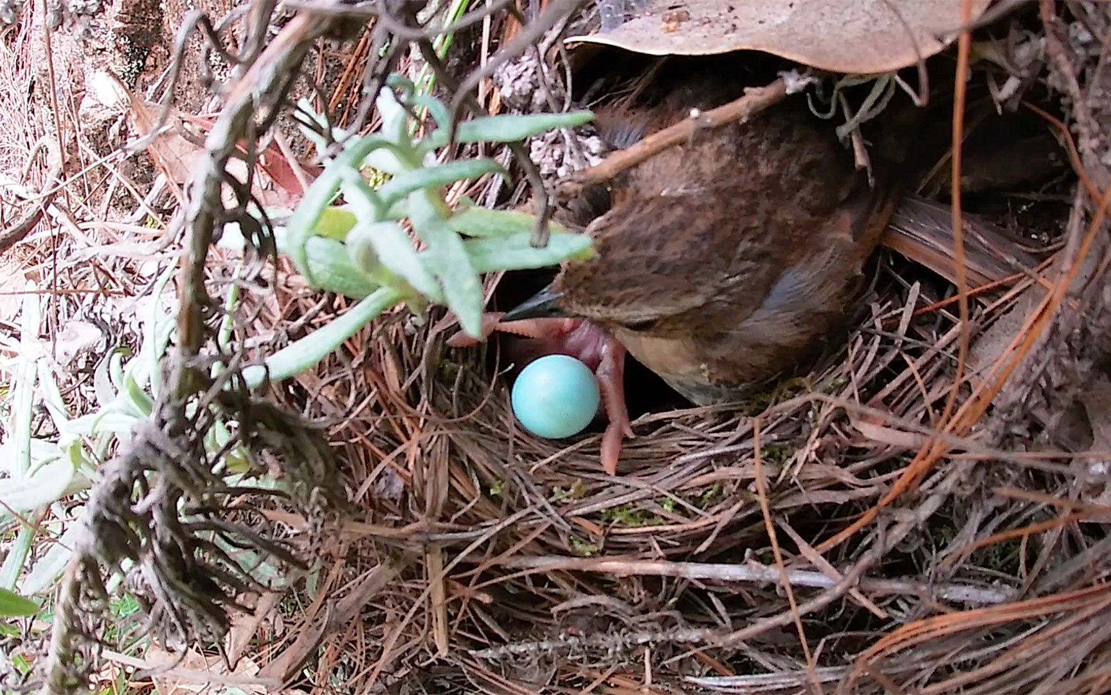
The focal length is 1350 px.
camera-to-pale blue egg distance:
28 cm
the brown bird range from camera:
27 cm
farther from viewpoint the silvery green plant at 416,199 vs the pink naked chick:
the pink naked chick
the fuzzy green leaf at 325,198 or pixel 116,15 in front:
the fuzzy green leaf at 325,198
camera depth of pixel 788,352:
28 cm
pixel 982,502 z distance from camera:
25 cm
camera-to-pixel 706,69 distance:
28 cm
